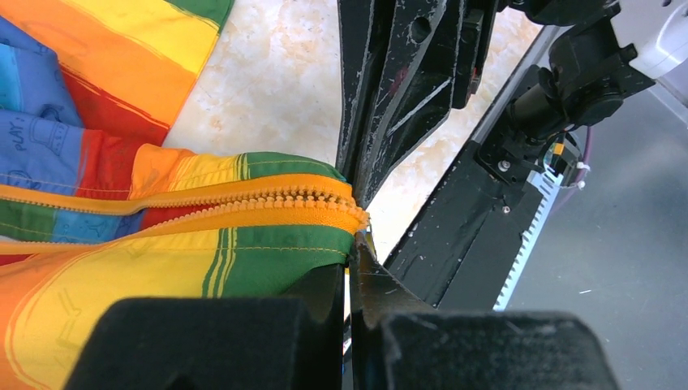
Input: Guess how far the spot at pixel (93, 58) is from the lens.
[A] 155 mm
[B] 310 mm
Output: B
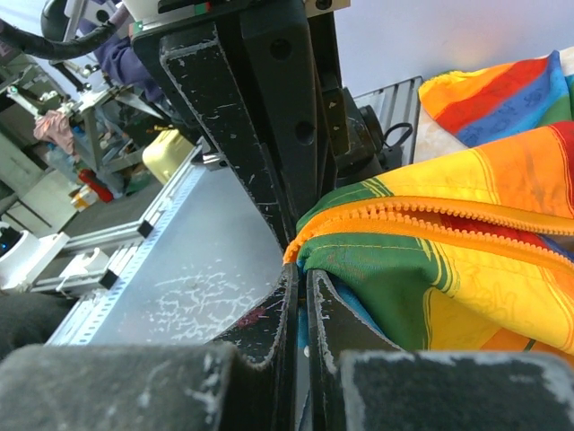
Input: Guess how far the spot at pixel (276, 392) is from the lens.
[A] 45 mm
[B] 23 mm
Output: A
